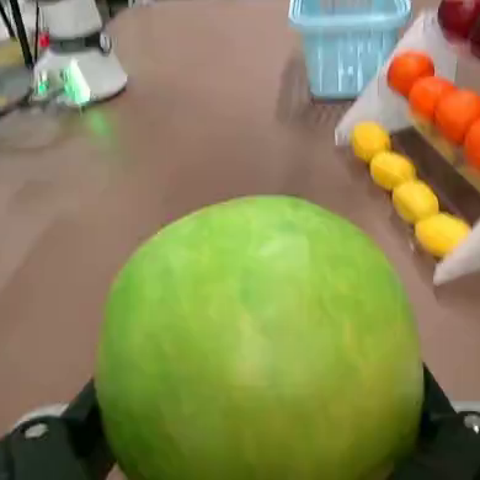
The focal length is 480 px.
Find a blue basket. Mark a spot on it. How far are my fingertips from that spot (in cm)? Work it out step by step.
Where the fingertips would meet: at (270, 353), depth ≈ 15.6 cm
Blue basket: at (346, 42), depth ≈ 90.3 cm
Ahead = object depth - fingertip depth = 90.3 - 15.6 = 74.7 cm
Right of the fingertips ≈ 10.2 cm
Down from the fingertips ≈ -32.8 cm
Straight-line distance = √(ahead² + right² + down²) = √(74.7² + 10.2² + (-32.8)²) = 82.2 cm
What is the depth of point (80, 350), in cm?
57.0
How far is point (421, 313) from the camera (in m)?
0.579
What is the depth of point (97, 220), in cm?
75.2
